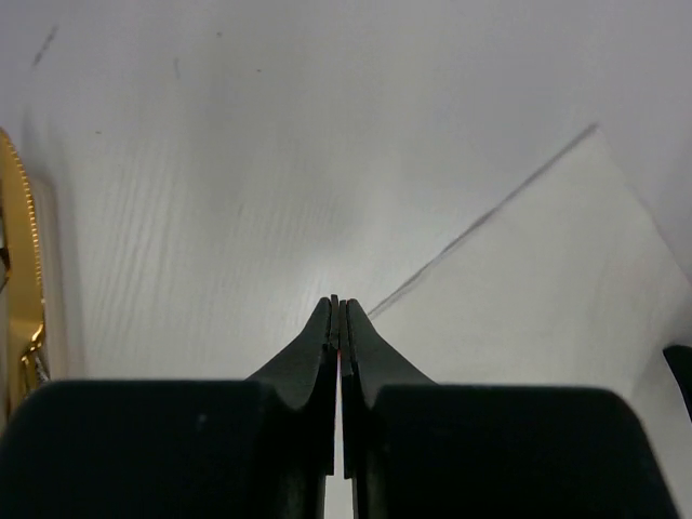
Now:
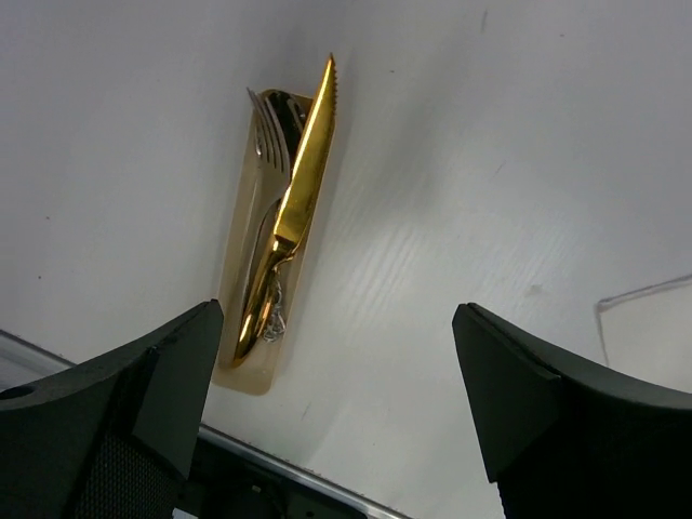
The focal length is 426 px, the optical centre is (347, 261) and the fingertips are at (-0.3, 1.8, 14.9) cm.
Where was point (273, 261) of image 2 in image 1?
[20, 357]
